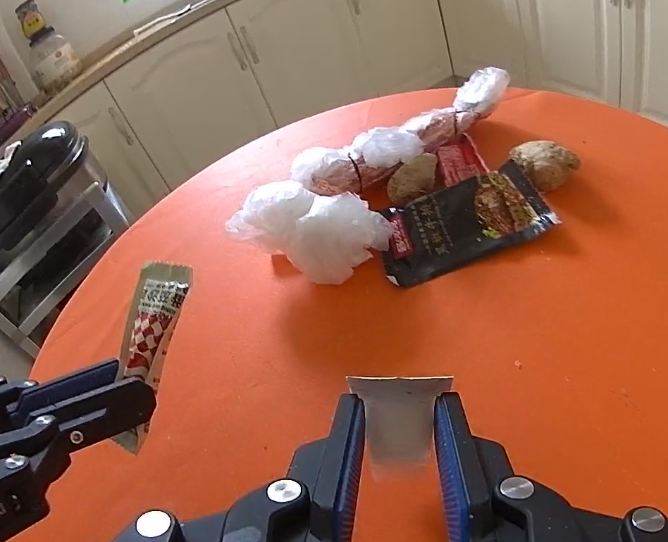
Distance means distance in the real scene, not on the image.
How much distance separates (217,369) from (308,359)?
0.175 feet

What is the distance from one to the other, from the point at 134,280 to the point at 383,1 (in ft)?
4.813

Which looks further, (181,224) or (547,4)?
(547,4)

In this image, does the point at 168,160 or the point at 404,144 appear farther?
the point at 168,160

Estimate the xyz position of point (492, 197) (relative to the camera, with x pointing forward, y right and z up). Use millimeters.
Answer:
(220, 84, 40)

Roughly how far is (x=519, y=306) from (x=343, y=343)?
8.4 cm

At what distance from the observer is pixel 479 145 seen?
27.6 centimetres

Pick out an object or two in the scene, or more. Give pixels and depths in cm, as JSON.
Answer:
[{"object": "small white sachet", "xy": [399, 417], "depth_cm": 12.0}, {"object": "tied plastic-wrapped roll", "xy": [405, 149], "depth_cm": 24.2}, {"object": "black appliance", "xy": [32, 184], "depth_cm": 56.7}, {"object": "black snack wrapper", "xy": [468, 234], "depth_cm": 21.9}, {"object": "crumpled white plastic bag", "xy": [310, 230], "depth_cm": 21.2}, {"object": "red wrapper", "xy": [459, 161], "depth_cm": 25.6}]

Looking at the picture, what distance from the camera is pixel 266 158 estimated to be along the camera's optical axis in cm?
36.2

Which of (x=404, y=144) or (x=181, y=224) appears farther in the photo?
(x=181, y=224)

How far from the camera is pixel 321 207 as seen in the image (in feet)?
0.698

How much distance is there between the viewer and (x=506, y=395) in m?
0.159

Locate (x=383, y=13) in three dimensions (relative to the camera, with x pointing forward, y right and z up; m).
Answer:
(1.381, 0.150, 0.945)

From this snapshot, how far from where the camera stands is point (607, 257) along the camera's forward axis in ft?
0.598

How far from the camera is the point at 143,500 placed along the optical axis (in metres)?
0.182

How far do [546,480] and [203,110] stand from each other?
134.6 cm

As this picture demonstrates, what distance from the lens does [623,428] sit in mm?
129

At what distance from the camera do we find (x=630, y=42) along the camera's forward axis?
36.90 inches
